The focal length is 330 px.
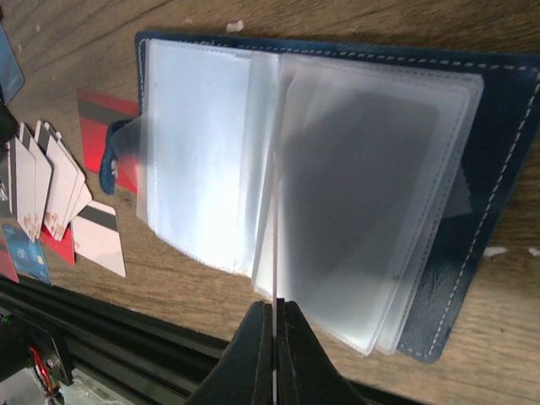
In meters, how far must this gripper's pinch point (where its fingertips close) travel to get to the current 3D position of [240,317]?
0.090

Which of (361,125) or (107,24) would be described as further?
(107,24)

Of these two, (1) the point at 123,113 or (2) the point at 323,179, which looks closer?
(2) the point at 323,179

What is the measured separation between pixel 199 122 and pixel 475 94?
97 mm

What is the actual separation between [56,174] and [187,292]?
0.462 feet

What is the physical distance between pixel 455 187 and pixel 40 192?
0.951 ft

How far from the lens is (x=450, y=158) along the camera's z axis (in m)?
0.088

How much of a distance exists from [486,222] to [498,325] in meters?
0.039

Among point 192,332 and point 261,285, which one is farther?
point 192,332

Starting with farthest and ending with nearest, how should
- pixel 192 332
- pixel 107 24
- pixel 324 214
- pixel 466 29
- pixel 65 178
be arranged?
pixel 65 178, pixel 192 332, pixel 107 24, pixel 324 214, pixel 466 29

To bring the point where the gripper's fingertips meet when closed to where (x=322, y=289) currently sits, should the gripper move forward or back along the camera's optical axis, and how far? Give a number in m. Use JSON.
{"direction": "forward", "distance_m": 0.029}

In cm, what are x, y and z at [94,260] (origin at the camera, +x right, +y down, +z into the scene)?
(-13.6, 4.5, 25.6)

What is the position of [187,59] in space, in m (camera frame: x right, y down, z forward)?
(-0.031, -0.056, 0.128)

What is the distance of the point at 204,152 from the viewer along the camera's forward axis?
139 mm

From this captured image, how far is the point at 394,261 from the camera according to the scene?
10.5cm

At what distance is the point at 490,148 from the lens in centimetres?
8.9

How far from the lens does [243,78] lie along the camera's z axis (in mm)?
119

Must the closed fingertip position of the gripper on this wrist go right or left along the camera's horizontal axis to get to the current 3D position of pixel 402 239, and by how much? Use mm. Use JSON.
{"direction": "right", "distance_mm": 40}

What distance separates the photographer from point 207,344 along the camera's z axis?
207 millimetres

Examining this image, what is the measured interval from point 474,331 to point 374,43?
103mm

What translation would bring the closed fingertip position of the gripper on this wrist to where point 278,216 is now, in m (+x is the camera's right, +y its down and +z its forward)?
(0.002, -0.029, 0.030)

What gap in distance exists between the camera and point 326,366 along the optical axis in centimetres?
5.9

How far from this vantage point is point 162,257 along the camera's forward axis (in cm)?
20.4

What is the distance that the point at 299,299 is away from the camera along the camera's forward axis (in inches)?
5.18

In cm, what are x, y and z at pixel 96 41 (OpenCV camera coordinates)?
(-9.4, -8.8, 17.9)

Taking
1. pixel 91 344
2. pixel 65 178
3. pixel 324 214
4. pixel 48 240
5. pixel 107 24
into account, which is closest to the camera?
pixel 324 214
